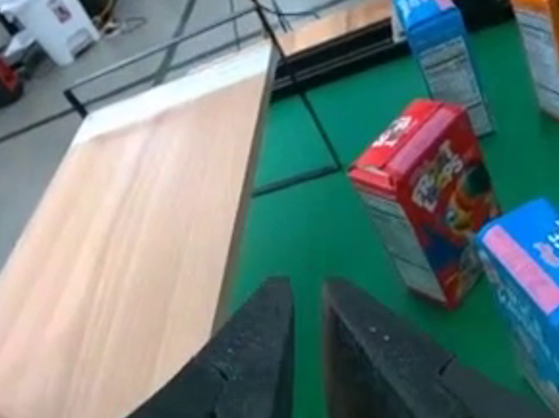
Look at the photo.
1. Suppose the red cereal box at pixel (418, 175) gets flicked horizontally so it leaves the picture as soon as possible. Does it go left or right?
right
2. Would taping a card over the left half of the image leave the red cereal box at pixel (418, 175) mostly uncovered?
yes
